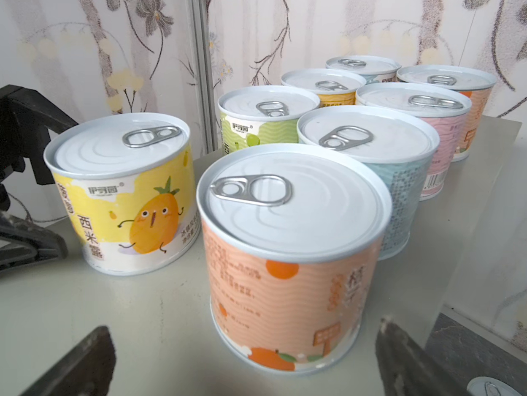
Lateral shift needed to align the end effector with the orange-pink tin at (293,204) in millimetres?
=> It comes to 21 mm to the right.
Give me the in-plane correction for aiming the gripper at the pink-labelled can at (442,107). Give it in millimetres.
=> Roughly 137 mm to the right and 41 mm up.
left/right + up/down from the gripper axis to the silver pull-tab lid at (229,188)
Give it in millimetres.
=> 5 mm to the left and 29 mm up to line up with the silver pull-tab lid at (229,188).
Measured only along the gripper's pointing direction, how far away from the fingertips is the pink-labelled can at (442,107) in millimetres?
=> Something like 131 mm.
How far must you still advance to be level with the orange-pink tin at (293,204) in millimetres?
=> 34 mm ahead.
Which direction along the image's vertical axis must the gripper shift to point at the orange-pink tin at (293,204)?
=> Should be up.
How far must the end effector move forward until its tips are level with the silver pull-tab lid at (229,188) in millimetres?
=> 46 mm from the fingertips.
